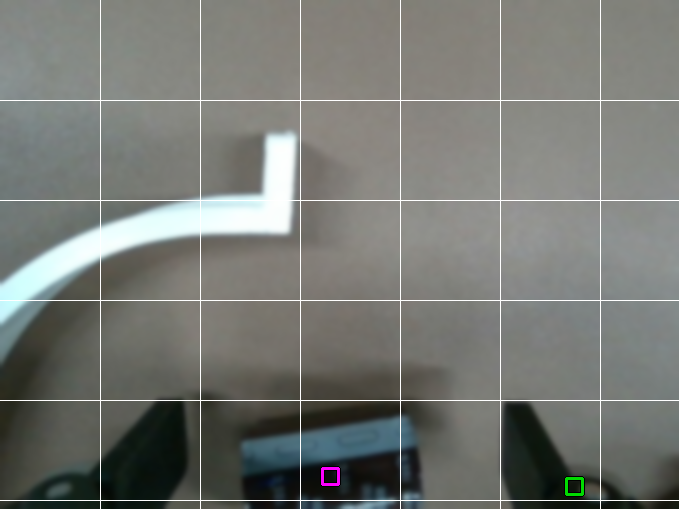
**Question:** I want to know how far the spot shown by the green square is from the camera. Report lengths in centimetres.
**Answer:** 10.7

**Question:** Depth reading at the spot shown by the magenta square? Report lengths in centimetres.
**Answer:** 13.8

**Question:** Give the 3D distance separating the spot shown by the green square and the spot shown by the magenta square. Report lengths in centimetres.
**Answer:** 5.9

